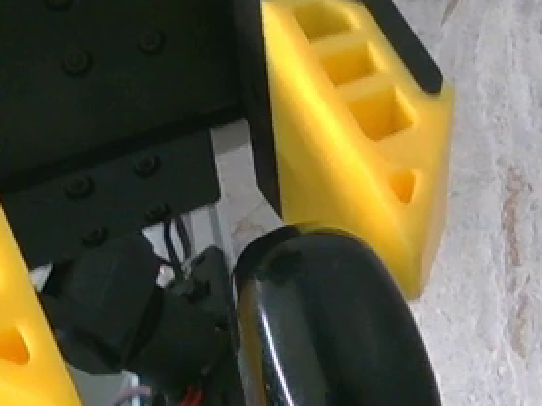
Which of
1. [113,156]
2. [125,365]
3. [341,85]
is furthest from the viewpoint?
[125,365]

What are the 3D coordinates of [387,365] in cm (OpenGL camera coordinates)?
(1.2, -1.7, -8.1)

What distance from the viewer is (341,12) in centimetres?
14.9

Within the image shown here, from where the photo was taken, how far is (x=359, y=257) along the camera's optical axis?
90mm

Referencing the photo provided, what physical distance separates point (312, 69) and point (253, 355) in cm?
6.6

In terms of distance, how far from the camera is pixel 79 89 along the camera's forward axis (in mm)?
166

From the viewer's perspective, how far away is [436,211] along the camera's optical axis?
13.0 centimetres

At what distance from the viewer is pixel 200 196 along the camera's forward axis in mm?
189

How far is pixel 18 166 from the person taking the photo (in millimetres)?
170

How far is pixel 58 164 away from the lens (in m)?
0.17

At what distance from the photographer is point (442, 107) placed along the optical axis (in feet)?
0.46

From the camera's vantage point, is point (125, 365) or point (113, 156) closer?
point (113, 156)

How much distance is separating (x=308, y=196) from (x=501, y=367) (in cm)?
28.0

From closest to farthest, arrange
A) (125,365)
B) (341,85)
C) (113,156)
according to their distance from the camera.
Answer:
(341,85), (113,156), (125,365)

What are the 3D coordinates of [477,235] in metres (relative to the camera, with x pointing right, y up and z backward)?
(0.124, -0.020, -0.453)

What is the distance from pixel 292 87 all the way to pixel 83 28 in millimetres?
46

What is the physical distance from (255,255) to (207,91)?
89 mm

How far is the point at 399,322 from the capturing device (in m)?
0.09

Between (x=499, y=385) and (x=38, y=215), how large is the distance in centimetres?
28.9

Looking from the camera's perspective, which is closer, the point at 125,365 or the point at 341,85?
the point at 341,85

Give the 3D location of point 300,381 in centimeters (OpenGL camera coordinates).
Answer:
(0.3, -1.9, -8.2)

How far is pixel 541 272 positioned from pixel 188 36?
0.976 feet
